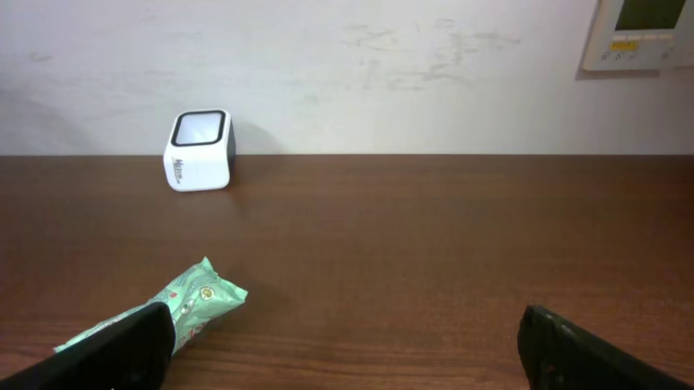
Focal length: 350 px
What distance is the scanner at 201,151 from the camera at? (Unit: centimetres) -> The camera is 50.2 centimeters from the scanner at 201,151.
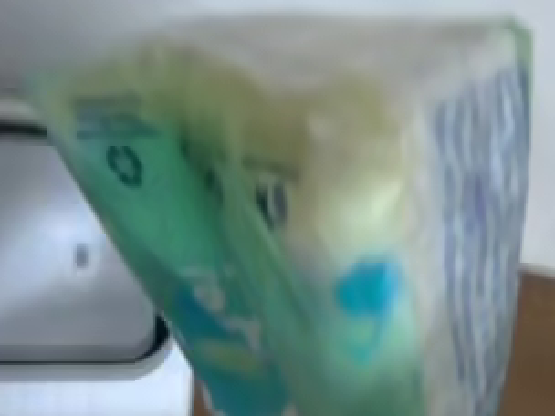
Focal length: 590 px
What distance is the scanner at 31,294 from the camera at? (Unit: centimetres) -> The camera is 22.2 centimeters from the scanner at 31,294.
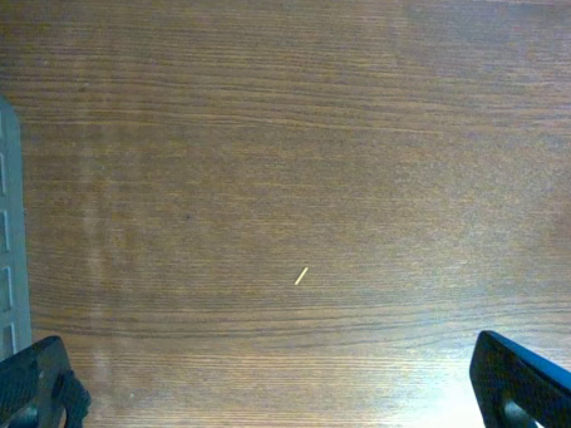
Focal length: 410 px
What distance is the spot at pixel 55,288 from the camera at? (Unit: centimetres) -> The camera is 30.8 centimeters from the spot at pixel 55,288.
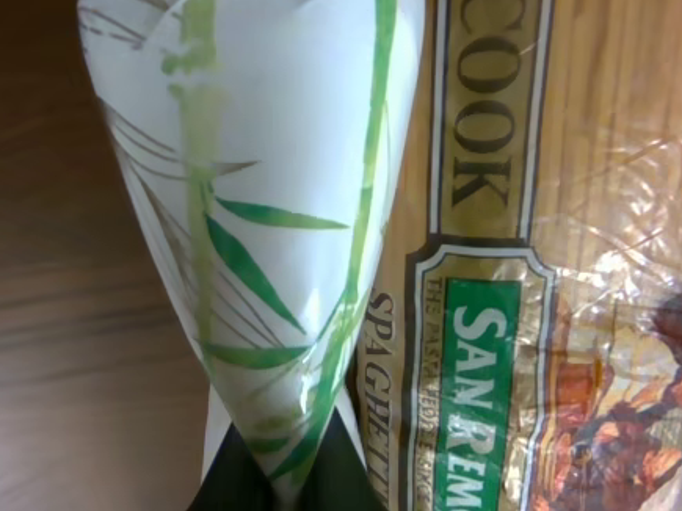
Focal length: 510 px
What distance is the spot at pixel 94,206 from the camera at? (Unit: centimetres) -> The camera is 10.9 centimeters from the spot at pixel 94,206.
